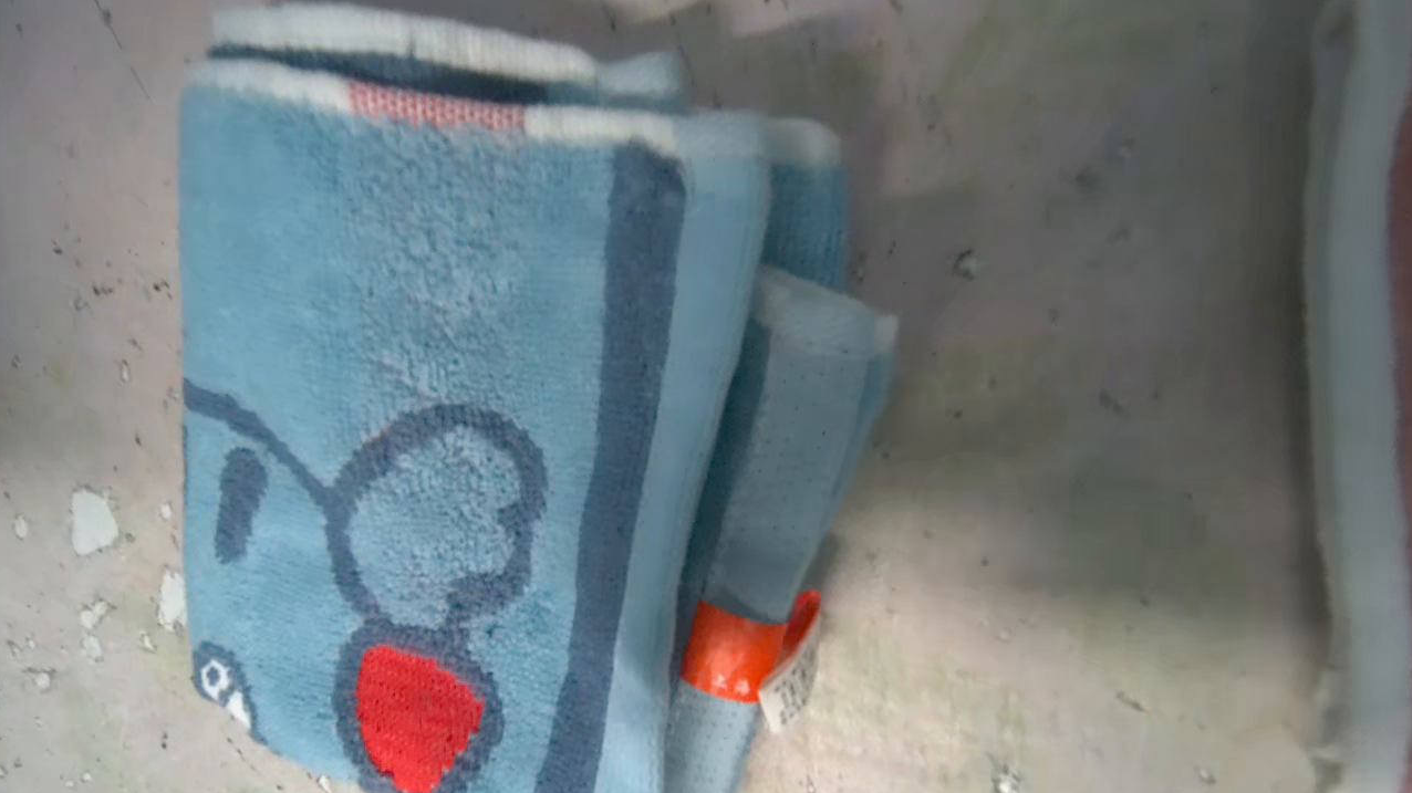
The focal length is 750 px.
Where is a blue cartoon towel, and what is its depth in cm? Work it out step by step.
Pixel: (479, 243)
Endpoints: (337, 774), (599, 63)
Size in the image = sqrt((599 - 337)^2 + (774 - 63)^2) = 758 px
Real size: about 13.8 cm
Depth = focal length * real size / size in the image = 750 * 13.8 / 758 = 13.7 cm
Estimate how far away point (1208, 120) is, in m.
0.112
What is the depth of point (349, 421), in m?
0.140
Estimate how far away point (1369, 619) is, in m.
0.102
